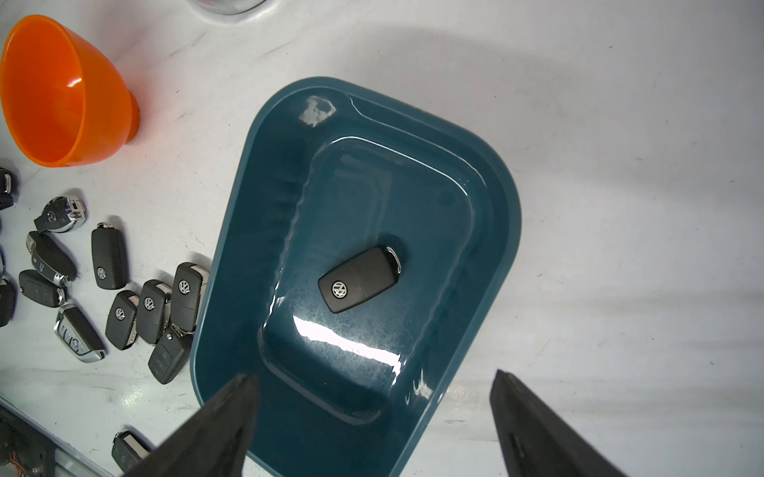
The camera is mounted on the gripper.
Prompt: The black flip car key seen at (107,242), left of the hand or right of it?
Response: left

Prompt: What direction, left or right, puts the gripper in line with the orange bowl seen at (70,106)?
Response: left

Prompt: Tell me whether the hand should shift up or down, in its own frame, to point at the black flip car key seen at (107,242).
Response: down

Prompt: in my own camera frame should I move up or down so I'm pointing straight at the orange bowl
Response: up

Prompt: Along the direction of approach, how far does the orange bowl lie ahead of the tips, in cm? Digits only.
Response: 22.6

